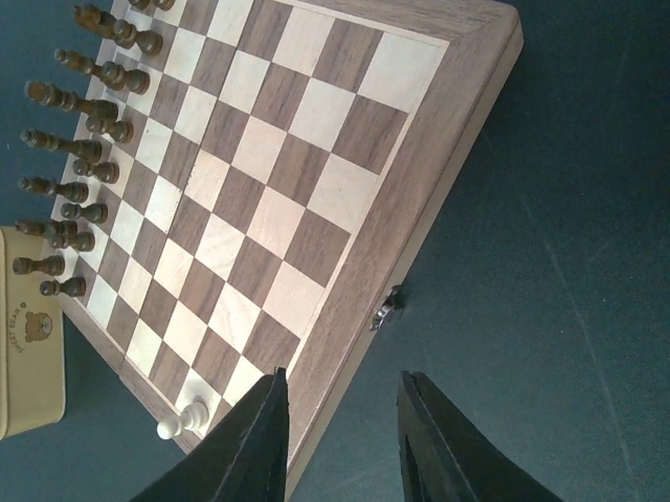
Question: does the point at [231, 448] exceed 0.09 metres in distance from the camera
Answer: No.

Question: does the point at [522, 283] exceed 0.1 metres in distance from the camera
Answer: Yes.

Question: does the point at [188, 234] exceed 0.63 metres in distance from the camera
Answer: No.

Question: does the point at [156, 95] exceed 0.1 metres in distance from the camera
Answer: Yes.

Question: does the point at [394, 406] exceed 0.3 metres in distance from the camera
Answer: No.

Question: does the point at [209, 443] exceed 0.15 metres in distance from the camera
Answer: No.

